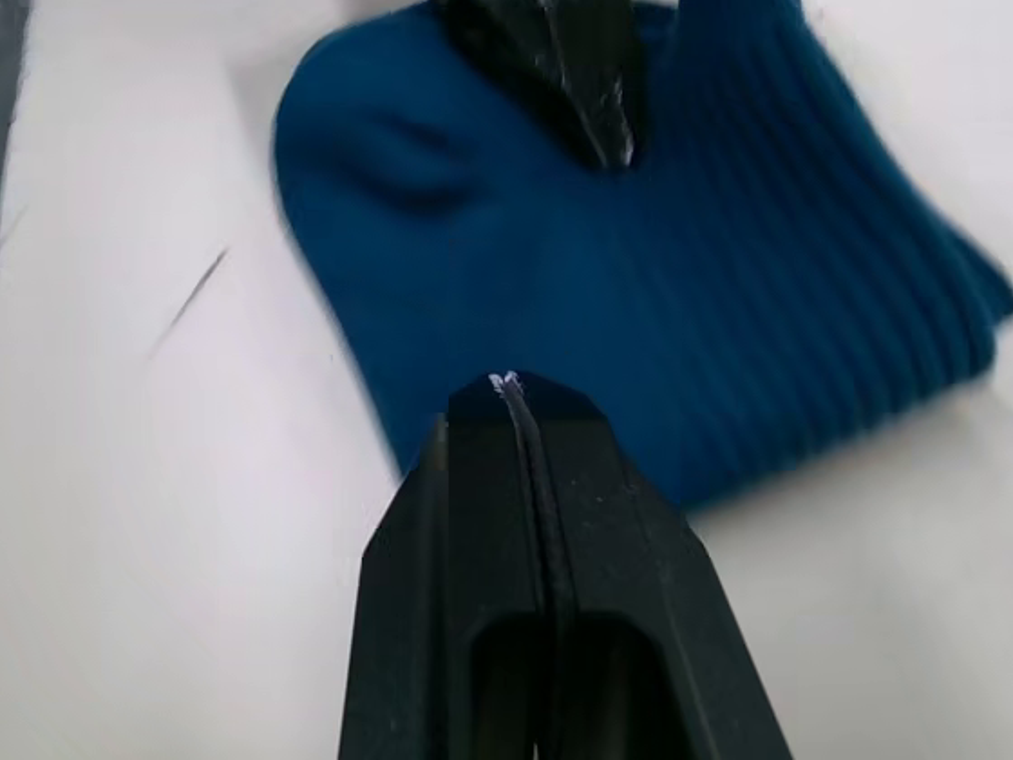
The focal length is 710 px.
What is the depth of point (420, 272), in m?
0.119
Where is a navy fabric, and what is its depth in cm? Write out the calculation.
Location: (757, 294)
Opposite edges: (351, 345), (861, 113)
Span in pixels = √((861 − 351)² + (345 − 113)²) = 560 px
Actual span ≈ 8.8 cm
Depth = focal length × actual span ÷ span in pixels = 710 × 8.8 ÷ 560 = 11.2 cm
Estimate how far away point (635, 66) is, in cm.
12.1
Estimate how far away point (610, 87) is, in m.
0.118
